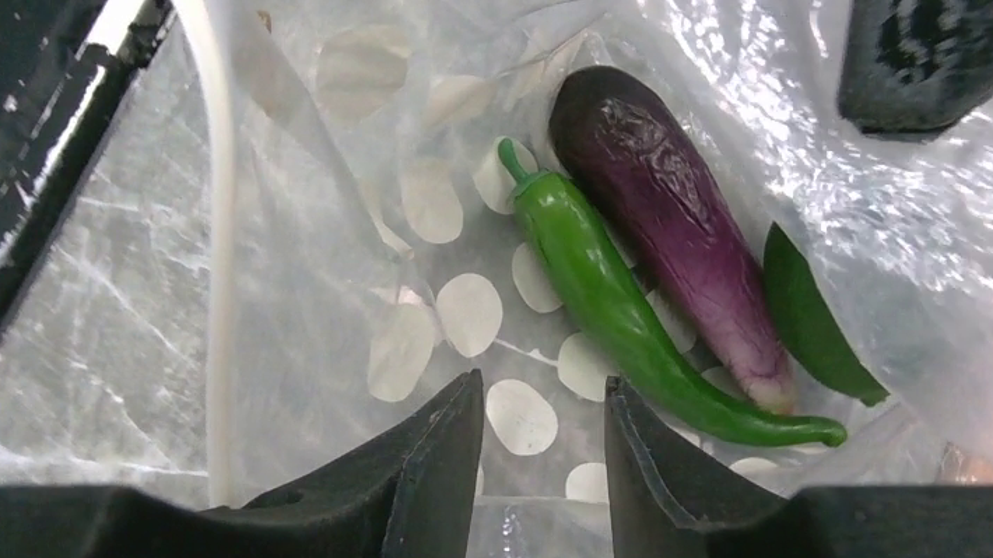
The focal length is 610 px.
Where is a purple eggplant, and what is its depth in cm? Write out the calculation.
Location: (632, 161)
Endpoints: (570, 77), (790, 365)
Size in the image = sqrt((790 - 570)^2 + (365 - 77)^2) = 362 px
Actual size: about 14.3 cm
Distance from the camera = focal length * actual size / size in the image = 610 * 14.3 / 362 = 24.1 cm
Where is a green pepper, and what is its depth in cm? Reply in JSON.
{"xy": [595, 284], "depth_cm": 22.1}
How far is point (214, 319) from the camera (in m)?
0.22
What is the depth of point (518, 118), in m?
0.25
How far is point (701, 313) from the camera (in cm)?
23.0
